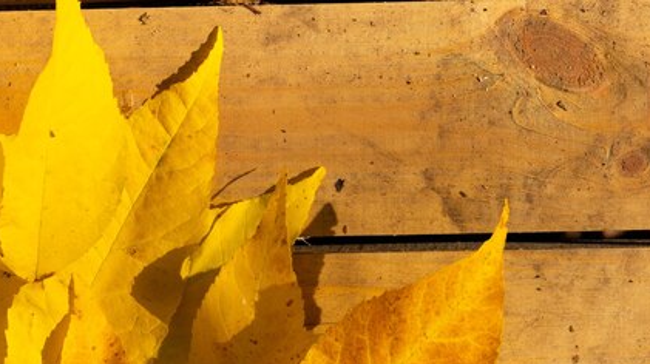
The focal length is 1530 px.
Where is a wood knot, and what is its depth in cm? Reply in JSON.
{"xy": [551, 51], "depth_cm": 55.5}
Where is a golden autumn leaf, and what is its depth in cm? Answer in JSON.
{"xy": [161, 207], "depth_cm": 47.7}
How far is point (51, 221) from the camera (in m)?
0.45
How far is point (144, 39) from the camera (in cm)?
55.4
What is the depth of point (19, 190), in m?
0.44
